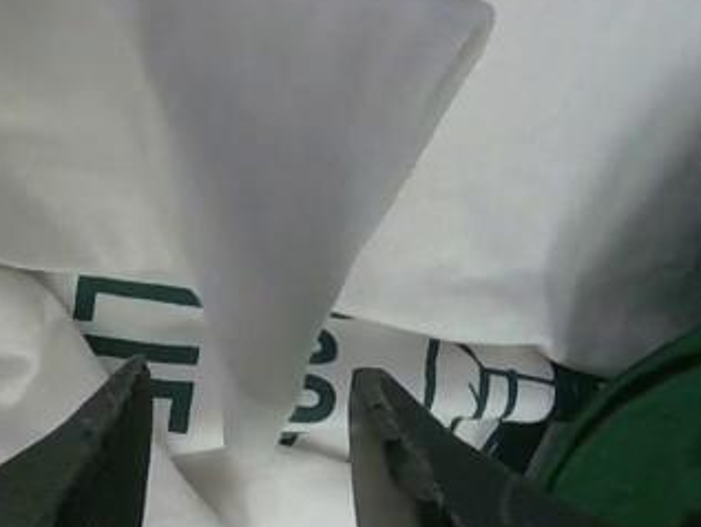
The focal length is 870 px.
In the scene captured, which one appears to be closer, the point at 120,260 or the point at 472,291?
the point at 120,260

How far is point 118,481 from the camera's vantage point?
0.105 meters

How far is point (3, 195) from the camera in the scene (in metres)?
0.180

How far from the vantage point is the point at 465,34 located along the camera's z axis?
0.122m

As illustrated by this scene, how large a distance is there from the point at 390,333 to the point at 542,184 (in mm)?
49

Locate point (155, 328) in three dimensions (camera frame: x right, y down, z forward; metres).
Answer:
(-0.045, 0.015, 0.199)

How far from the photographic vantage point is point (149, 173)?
17.2 cm

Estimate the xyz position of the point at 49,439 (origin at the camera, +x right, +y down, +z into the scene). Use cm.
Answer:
(-3.6, 2.1, 10.2)

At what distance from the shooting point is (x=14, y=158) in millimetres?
178

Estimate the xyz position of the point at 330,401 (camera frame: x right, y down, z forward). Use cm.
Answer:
(-0.5, 3.3, 20.6)

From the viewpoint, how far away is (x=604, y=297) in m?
0.219

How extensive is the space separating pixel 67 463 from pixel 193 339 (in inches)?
4.20

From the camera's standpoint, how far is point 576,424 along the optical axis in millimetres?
205

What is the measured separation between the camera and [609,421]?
0.663ft

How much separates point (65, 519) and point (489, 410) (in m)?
0.147

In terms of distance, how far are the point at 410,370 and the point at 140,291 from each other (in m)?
0.066

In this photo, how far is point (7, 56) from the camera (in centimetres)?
15.9

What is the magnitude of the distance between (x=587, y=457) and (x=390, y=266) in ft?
0.211

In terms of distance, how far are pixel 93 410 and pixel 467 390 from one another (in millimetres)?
114
